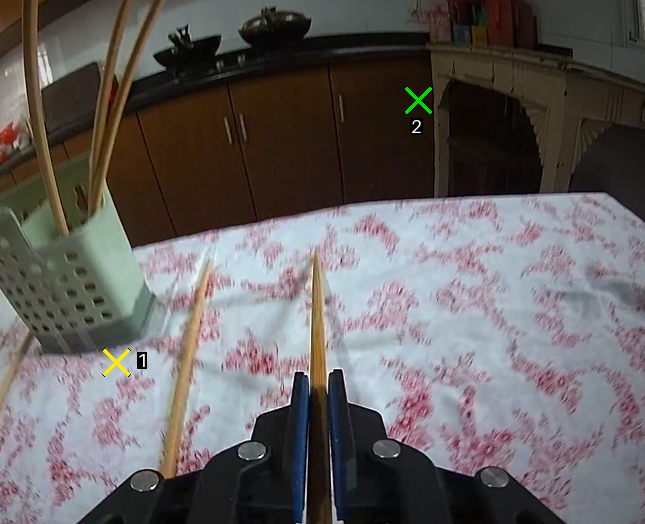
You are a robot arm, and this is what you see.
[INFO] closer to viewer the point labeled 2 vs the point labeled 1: point labeled 1
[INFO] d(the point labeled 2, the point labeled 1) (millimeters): 1368
